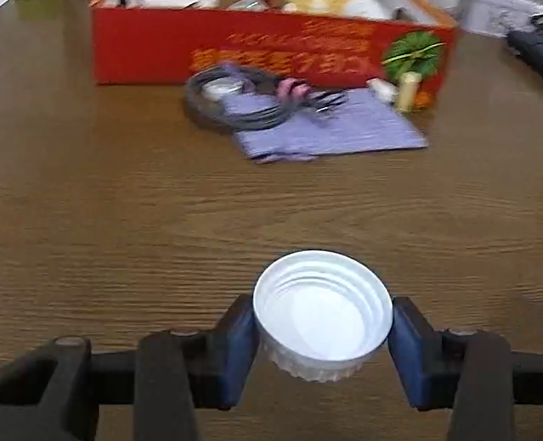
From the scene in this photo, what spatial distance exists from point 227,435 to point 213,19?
12.71 inches

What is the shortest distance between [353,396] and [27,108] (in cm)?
33.2

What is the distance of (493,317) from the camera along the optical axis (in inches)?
10.21

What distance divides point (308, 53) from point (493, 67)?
27.5cm

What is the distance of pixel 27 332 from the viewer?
0.744 ft

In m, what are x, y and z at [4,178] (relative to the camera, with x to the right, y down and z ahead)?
(-0.177, -0.024, 0.316)

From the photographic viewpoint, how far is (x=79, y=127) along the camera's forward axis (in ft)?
1.226

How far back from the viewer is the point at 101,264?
0.267 m

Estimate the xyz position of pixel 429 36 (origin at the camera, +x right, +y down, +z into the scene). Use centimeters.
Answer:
(14.0, -16.5, 43.7)

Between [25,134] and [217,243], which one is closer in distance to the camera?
[217,243]

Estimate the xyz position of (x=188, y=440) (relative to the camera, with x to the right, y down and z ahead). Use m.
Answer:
(-0.012, 0.031, 0.068)

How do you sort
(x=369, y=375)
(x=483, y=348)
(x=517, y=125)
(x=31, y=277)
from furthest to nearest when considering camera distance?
(x=517, y=125)
(x=31, y=277)
(x=369, y=375)
(x=483, y=348)

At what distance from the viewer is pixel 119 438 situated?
0.190 meters

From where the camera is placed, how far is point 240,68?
16.79 inches

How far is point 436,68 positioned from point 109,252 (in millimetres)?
342

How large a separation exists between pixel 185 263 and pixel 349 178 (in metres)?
0.134

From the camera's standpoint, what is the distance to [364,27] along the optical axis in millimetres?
425

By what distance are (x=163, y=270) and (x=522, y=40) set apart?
1.887ft

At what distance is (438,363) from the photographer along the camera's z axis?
0.102 metres

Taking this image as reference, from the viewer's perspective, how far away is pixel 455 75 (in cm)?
52.9

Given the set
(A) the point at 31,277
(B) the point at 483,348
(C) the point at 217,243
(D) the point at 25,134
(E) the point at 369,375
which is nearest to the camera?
(B) the point at 483,348

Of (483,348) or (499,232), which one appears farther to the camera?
(499,232)

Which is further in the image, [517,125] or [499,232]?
[517,125]
